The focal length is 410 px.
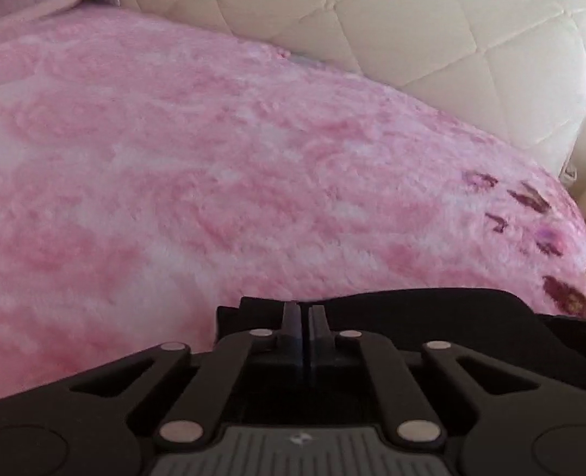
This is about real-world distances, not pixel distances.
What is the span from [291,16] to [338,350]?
560 mm

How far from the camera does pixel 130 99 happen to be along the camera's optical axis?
35.8 centimetres

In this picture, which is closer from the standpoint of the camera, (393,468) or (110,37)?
(393,468)

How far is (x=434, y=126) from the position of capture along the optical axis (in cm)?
46.0

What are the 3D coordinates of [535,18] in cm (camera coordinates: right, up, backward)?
(34.3, 30.8, -44.1)

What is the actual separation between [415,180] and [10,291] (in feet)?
1.04

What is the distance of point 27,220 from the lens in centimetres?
21.2

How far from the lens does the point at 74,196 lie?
0.783 ft

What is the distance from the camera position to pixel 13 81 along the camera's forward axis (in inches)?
13.41

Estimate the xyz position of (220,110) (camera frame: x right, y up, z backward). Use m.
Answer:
(-0.070, 0.123, -0.376)

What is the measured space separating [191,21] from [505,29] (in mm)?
488

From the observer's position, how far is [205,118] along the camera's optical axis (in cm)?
35.7

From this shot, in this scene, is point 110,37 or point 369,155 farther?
point 110,37

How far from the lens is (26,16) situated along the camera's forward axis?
470 millimetres

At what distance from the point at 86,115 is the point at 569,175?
686 millimetres

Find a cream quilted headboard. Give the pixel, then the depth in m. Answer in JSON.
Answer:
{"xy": [390, 7], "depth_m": 0.490}

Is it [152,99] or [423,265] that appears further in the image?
[152,99]

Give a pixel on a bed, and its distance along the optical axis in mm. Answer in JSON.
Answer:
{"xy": [199, 175], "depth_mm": 288}

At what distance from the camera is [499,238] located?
304 millimetres
